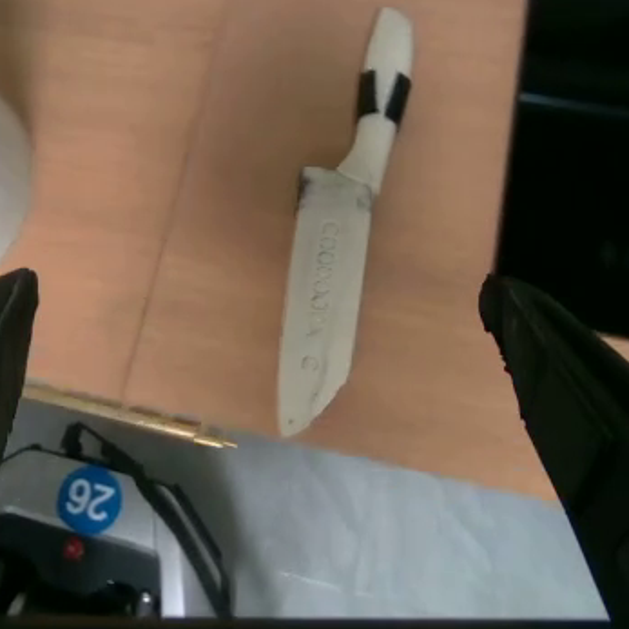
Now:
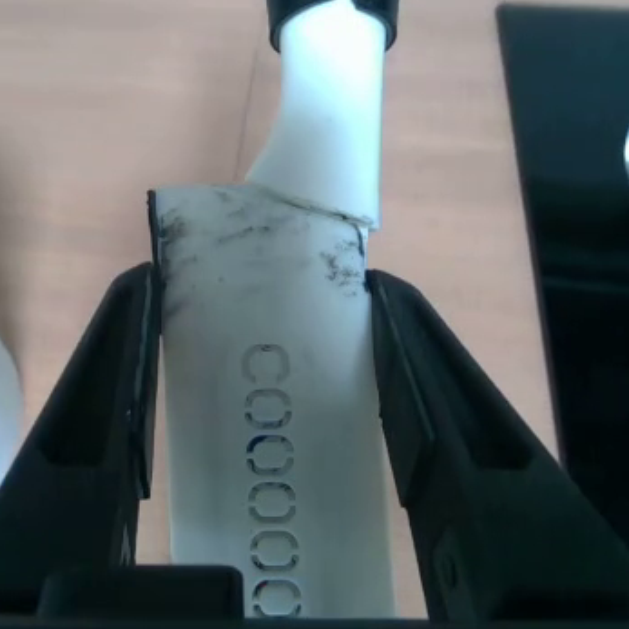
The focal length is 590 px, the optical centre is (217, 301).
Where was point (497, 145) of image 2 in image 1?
out of view
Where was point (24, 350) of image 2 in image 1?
[36, 129]
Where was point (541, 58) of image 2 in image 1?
out of view
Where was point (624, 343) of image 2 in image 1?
[587, 150]
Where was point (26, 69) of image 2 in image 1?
out of view
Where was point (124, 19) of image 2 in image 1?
out of view
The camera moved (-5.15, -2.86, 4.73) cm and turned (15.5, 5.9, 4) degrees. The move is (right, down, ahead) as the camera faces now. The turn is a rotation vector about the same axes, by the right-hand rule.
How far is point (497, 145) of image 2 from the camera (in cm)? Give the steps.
Same point in image 1: out of view, so can't triangulate
Estimated depth ~ 40.2 cm
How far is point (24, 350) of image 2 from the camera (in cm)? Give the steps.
Same point in image 1: (36, 129)
Lens distortion: small
With the camera's turn undone = (36, 129) rotated by (-15.5, -5.9, -4) degrees = (-31, 305)
Shift in x = -31 - 24 = -55 px
Pixels from centre = -31 - 217 = -248 px
Depth = (focal length * move right - pixels from centre * move ahead) / shift = (590 * (-5.15) - (-248) * 4.73) / (-55) = (-3038.5 - (-1173.04)) / (-55) = -1865.46 / (-55) = 33.9 cm
